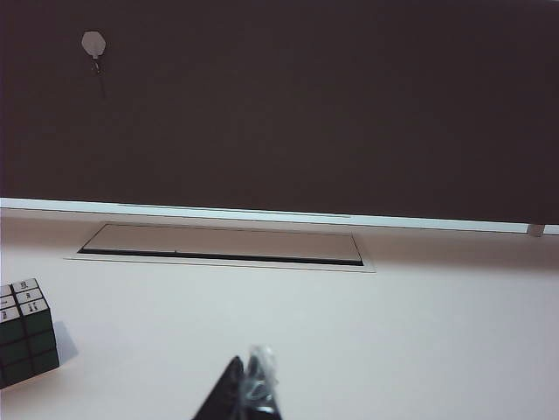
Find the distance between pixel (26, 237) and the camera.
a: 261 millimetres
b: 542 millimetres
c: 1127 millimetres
b: 542 millimetres
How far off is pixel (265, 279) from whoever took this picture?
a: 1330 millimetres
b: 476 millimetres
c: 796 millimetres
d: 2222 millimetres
b: 476 millimetres
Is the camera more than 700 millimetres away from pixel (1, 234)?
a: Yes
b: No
b: No
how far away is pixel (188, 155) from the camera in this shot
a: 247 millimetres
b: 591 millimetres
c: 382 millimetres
b: 591 millimetres
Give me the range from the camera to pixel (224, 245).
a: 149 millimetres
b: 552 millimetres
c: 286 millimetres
b: 552 millimetres
